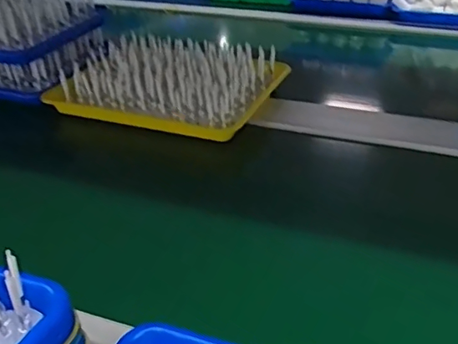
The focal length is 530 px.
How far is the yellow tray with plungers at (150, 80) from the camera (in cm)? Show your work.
Endpoints: (59, 75), (271, 95)
Physical size ≈ 33.9 cm
Size in pixels = √((271 − 59)² + (95 − 75)²) = 213 px
Depth = focal length × physical size / size in pixels = 530 × 33.9 / 213 = 84.4 cm
